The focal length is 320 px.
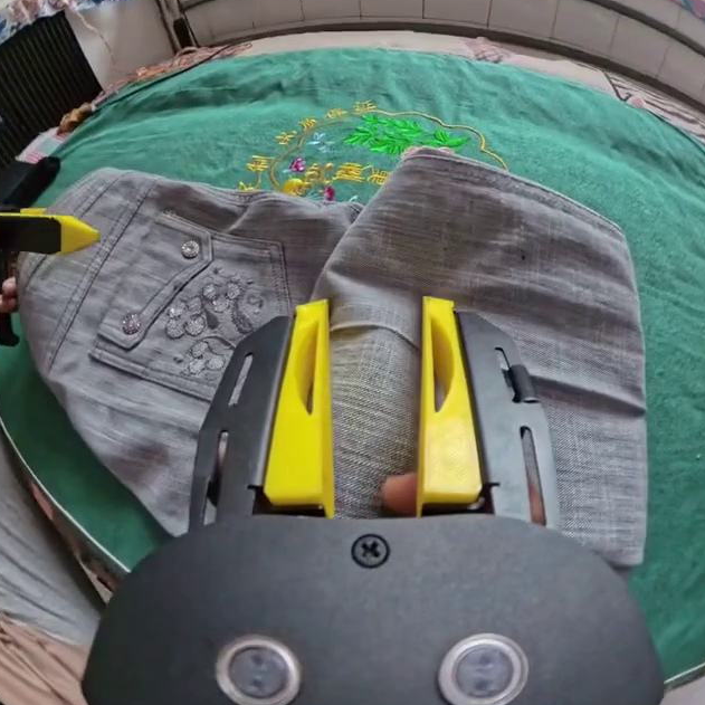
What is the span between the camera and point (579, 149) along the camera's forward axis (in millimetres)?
350

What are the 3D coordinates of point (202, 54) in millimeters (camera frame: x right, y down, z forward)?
(-585, -1045, 752)

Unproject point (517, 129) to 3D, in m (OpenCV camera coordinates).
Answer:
(0.262, -0.355, 0.380)

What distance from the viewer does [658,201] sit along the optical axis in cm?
29.9

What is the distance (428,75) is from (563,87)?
293 mm

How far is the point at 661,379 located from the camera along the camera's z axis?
0.721 feet

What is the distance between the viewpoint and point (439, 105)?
42.4 cm

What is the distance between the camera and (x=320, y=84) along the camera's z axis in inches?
19.59

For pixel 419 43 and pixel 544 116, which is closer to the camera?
pixel 544 116

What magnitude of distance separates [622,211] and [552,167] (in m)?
0.12

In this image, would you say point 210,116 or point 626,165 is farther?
point 210,116

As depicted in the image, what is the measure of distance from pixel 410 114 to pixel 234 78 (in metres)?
0.51

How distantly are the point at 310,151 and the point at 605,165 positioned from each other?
1.533 feet

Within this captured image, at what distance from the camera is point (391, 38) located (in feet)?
2.05

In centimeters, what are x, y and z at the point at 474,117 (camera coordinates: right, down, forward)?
(19.5, -38.2, 40.1)

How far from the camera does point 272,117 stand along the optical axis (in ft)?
1.57

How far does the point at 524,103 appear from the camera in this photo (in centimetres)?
40.1

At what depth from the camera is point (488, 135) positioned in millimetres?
379

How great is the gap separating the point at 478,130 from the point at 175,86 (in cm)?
85.0

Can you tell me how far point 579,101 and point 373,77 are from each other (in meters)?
0.42

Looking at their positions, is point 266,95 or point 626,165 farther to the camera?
point 266,95
